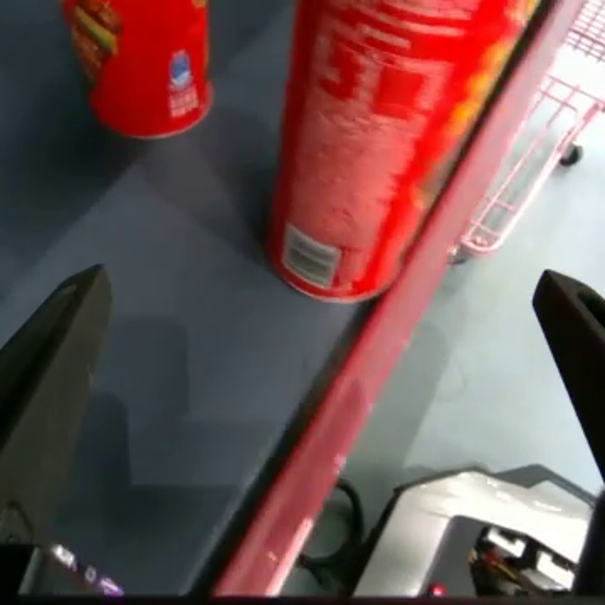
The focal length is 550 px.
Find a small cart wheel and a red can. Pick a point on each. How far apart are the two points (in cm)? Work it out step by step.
Small cart wheel: pixel (575, 152), depth ~ 159.0 cm
Red can: pixel (138, 36), depth ~ 24.0 cm
Difference in the image plane ~ 98.1 cm
Depth difference = 159.0 - 24.0 = 135.0 cm
Distance = sqrt(difference in the image plane**2 + depth difference**2) = sqrt(98.1**2 + 135.0**2) = 166.9 cm
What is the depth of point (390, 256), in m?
0.241
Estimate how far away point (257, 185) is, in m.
0.286
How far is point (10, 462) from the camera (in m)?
0.079
